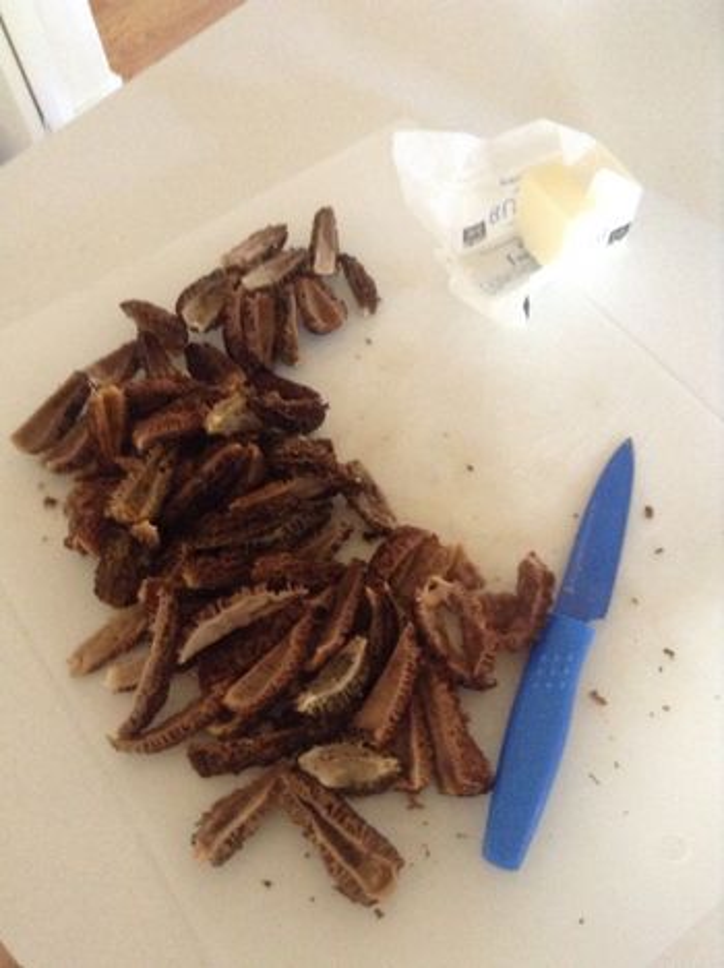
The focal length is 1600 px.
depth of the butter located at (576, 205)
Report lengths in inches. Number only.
31.7

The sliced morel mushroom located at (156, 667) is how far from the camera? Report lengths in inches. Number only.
27.7

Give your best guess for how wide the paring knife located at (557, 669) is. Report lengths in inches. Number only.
0.9

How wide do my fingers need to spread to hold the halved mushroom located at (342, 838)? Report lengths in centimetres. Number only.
2.3

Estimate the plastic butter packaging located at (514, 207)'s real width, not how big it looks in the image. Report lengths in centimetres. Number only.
11.8

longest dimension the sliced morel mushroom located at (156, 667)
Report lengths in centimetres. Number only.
6.3

